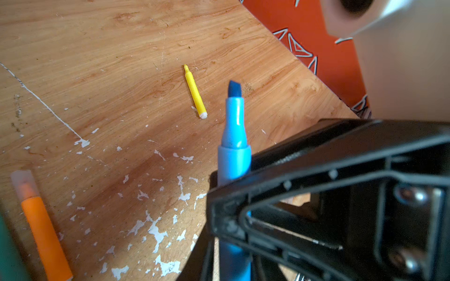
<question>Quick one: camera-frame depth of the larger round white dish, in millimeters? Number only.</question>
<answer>not in view</answer>
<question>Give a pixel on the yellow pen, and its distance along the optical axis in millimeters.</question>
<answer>(195, 94), 301 mm</answer>
